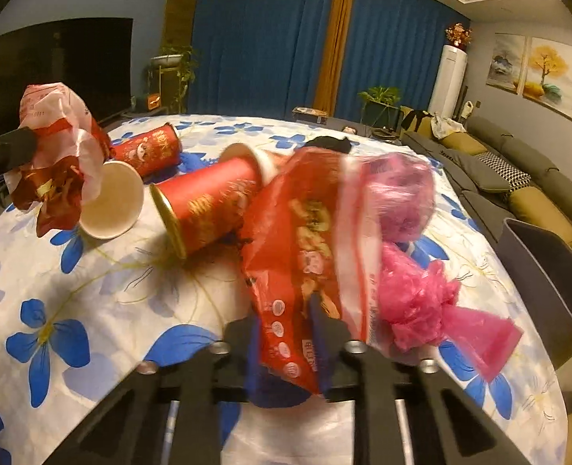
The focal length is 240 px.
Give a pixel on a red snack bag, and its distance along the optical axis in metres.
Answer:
[307,238], 0.129 metres

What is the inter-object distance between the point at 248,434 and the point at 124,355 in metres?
0.084

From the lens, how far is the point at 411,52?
213.1 cm

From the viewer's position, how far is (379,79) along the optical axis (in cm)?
245.0

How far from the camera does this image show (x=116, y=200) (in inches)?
7.13

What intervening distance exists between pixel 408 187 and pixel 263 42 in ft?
10.262

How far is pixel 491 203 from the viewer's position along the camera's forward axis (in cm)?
109.0

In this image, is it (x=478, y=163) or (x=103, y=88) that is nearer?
(x=103, y=88)

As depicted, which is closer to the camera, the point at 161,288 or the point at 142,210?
the point at 161,288

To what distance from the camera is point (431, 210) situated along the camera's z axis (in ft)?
0.655

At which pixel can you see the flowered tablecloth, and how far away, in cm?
(91,301), 12.8 cm

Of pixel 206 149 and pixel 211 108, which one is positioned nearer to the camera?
pixel 206 149

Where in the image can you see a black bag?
[329, 143]

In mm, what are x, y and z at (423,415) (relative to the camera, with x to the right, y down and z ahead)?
(39, 51, 45)

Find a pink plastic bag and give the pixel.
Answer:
[413,269]

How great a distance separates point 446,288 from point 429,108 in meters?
3.337

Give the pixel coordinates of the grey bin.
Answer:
[551,269]

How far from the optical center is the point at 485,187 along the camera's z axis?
118.1 cm

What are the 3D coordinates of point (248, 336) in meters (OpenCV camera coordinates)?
(-0.014, 0.038, 0.083)

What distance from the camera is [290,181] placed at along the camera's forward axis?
143mm

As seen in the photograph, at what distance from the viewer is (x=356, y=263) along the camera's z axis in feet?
0.423

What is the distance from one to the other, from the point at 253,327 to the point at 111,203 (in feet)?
0.598
